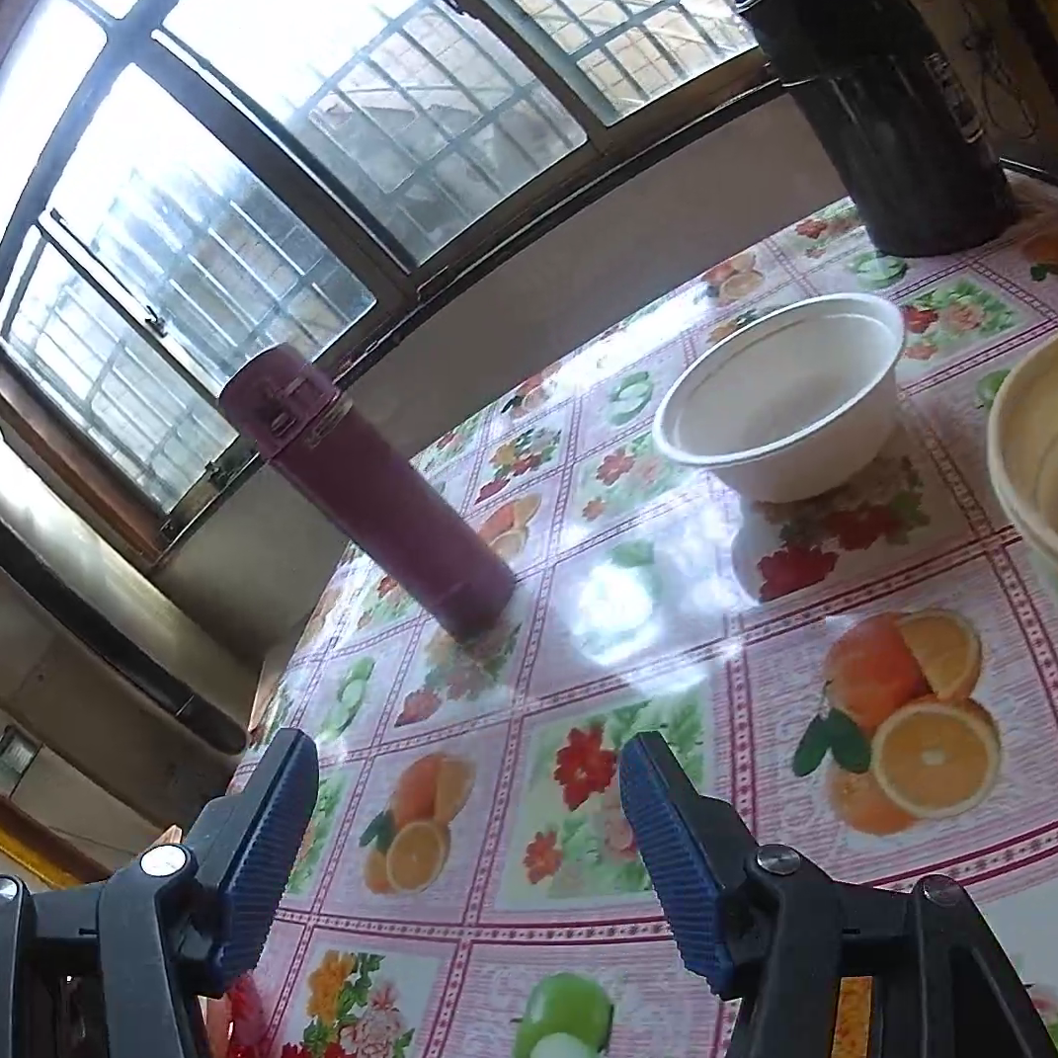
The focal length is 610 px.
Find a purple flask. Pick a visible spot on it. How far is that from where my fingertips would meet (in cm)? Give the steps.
Where the fingertips would meet: at (467, 750), depth ≈ 12.9 cm
Purple flask: at (300, 421), depth ≈ 33.2 cm
Forward = object depth - fingertip depth = 33.2 - 12.9 = 20.3 cm
Right of the fingertips ≈ -9.4 cm
Down from the fingertips ≈ -12.9 cm
Distance = sqrt(forward^2 + right^2 + down^2) = sqrt(20.3^2 + (-9.4)^2 + (-12.9)^2) = 25.8 cm
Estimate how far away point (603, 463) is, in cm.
45.4
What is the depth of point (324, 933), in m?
0.295
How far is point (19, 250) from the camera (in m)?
1.378
